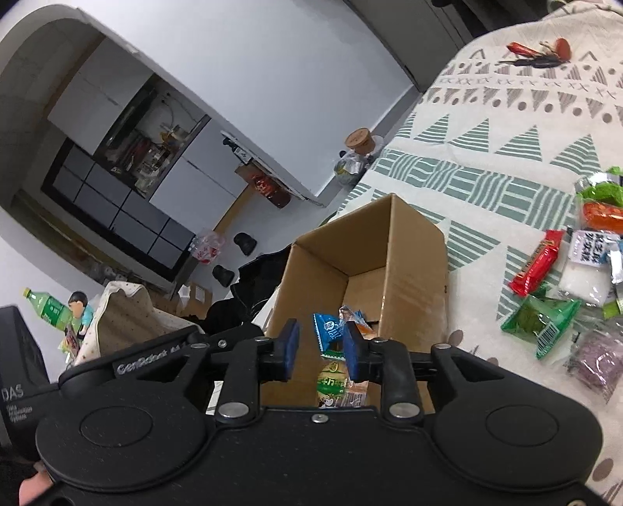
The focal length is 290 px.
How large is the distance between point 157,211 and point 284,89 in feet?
6.798

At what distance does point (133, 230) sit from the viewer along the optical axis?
2.528m

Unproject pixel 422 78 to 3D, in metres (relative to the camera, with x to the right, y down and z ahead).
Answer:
(0.562, -0.977, 1.310)

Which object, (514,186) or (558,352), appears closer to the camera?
(558,352)

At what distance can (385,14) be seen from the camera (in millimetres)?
1021

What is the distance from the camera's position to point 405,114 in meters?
1.406

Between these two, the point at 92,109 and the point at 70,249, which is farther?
the point at 70,249

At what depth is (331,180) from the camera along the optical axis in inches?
54.85

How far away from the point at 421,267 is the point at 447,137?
0.259 meters

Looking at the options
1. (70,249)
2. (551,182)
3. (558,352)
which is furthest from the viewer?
(70,249)

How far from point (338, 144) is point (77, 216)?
8.814ft

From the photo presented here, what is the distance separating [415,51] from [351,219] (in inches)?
55.41

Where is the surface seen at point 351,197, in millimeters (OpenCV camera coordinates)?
(50, -95, 466)

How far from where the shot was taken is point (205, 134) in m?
2.096

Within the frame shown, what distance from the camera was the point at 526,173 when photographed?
247 mm

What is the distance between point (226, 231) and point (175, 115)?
1291 mm

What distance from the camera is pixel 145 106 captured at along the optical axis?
2061 mm

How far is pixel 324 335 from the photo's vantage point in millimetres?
303

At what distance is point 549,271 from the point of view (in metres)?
0.186

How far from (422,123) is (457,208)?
0.209 meters

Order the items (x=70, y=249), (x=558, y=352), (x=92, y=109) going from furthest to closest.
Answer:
(x=70, y=249), (x=92, y=109), (x=558, y=352)

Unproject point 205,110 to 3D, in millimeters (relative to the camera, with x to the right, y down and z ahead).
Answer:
(-547, -694, 1181)

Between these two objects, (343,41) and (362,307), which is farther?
(343,41)
